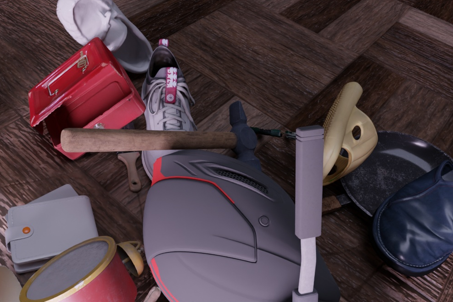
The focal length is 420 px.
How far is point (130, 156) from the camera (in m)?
0.687
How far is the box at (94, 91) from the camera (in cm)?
67.7
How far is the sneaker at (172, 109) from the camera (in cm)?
68.6
